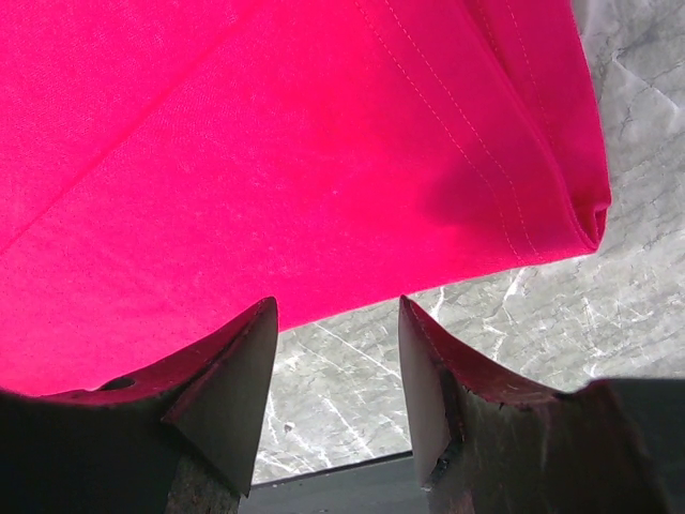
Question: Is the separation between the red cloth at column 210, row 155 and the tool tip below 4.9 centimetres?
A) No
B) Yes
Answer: A)

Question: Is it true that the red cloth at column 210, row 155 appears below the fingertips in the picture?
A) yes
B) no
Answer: B)

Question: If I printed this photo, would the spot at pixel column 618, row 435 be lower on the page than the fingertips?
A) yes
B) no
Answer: A)

